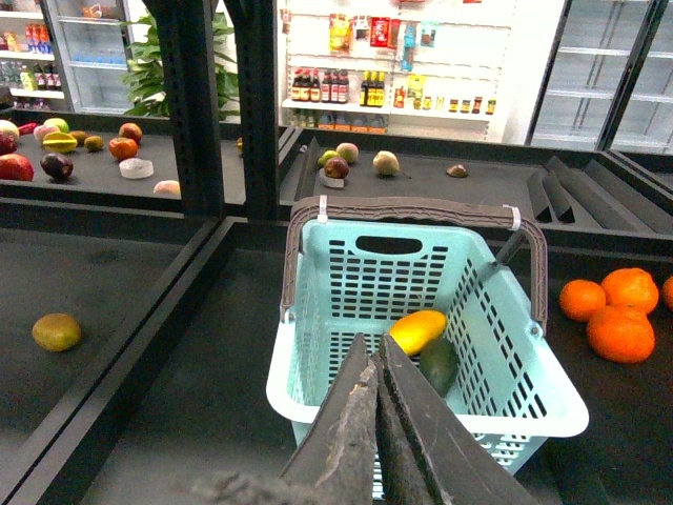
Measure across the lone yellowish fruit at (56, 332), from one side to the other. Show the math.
Physical size ≈ 6.2 cm
Opposite edges: (56, 312), (56, 351)
Size in the image = 351 − 312 = 39 px
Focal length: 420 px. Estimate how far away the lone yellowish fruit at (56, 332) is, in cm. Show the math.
Depth = focal length × physical size ÷ size in the image = 420 × 6.2 ÷ 39 = 66.8 cm
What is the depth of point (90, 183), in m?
1.267
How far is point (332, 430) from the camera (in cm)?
6.9
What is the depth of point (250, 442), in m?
0.537
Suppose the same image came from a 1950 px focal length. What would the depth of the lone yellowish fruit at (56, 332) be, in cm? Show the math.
Depth = focal length × physical size ÷ size in the image = 1950 × 6.2 ÷ 39 = 310.0 cm
